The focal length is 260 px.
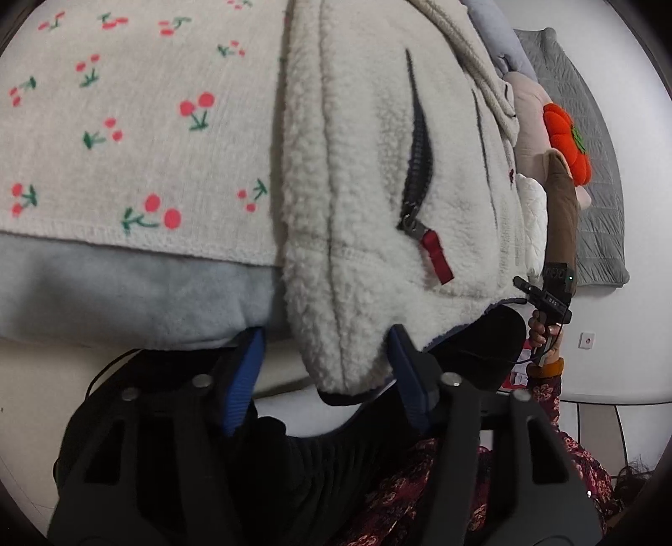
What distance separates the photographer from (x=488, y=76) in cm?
28.0

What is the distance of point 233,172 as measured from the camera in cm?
8.2

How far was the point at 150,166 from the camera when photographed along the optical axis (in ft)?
0.207

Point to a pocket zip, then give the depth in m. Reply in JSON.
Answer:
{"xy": [417, 167], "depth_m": 0.126}

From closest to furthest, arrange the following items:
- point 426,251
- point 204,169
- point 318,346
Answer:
point 204,169 < point 318,346 < point 426,251

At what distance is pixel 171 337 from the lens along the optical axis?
0.271 ft

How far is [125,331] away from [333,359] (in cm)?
8.4

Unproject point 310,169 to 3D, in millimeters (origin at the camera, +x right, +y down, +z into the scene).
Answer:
(-6, -38, 92)

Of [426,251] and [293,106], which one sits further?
[426,251]

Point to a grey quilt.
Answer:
(605, 203)

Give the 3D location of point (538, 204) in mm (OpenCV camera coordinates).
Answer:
(578, -182, 512)

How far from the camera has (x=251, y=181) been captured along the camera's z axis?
8.8 centimetres

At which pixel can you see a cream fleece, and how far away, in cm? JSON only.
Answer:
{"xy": [378, 189], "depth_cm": 11.0}

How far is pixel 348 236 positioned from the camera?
98 mm

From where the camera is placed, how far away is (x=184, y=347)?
88 millimetres

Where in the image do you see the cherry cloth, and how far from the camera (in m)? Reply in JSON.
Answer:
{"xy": [125, 125], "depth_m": 0.054}

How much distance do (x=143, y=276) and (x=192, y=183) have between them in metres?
0.034

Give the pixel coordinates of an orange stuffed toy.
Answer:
(566, 142)

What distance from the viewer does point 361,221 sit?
101mm

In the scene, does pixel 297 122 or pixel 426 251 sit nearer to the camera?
pixel 297 122

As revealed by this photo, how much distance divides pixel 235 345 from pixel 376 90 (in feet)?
0.447

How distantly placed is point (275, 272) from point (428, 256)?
0.083 meters
